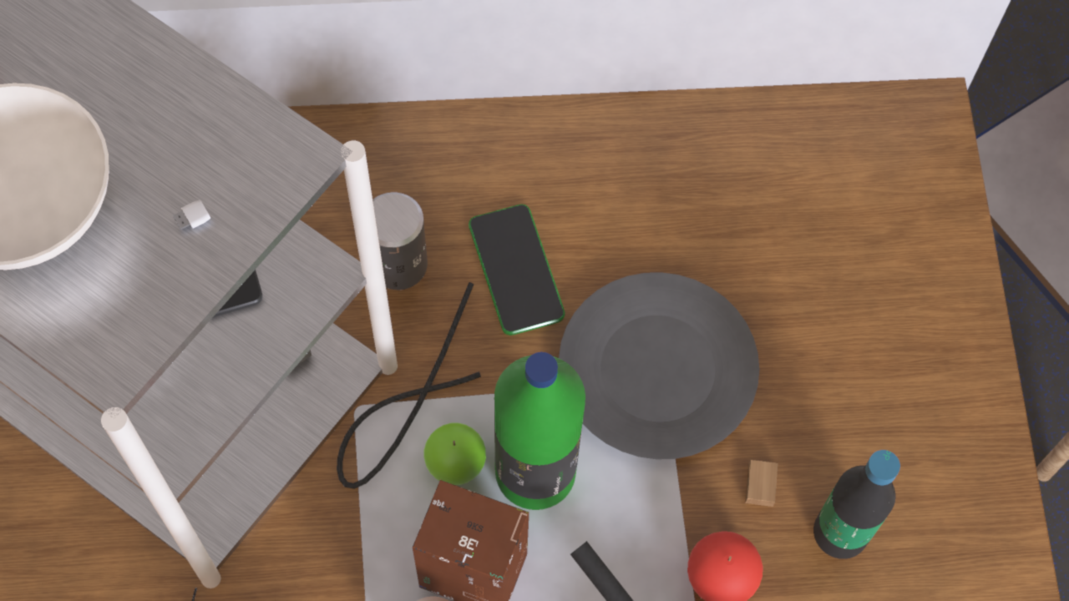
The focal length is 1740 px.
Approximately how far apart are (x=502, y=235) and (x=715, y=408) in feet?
1.034

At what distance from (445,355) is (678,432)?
273mm

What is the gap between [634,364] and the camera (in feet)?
6.364

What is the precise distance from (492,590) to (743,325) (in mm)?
437

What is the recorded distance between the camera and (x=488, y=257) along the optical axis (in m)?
1.985

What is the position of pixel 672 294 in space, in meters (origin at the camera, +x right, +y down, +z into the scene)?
(0.156, -0.007, 1.966)

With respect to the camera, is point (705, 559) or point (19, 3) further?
point (705, 559)

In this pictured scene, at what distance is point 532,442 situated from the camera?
167.1 centimetres

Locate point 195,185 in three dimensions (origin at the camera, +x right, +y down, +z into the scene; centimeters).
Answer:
(-28.4, -9.6, 146.3)

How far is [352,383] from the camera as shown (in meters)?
1.917

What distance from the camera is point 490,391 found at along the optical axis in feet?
6.329

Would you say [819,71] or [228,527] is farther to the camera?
[819,71]

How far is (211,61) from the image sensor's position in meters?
1.512

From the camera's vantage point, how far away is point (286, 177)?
146.8 cm

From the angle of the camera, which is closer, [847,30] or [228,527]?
[228,527]

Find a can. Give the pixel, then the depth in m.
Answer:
(401, 239), 1.866 m

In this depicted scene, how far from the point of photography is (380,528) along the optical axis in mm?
1864

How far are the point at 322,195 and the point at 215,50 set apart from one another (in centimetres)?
20.7
